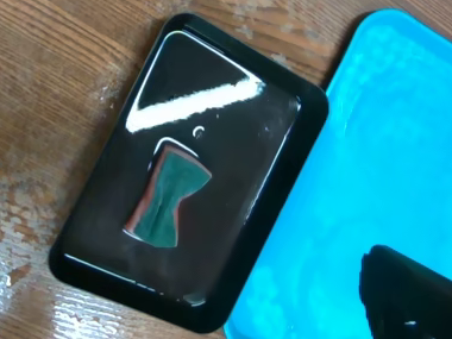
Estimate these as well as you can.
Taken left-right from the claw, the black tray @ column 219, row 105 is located 45 mm to the right.
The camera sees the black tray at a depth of 400 mm.
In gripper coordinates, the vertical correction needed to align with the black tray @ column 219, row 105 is 85 mm down.
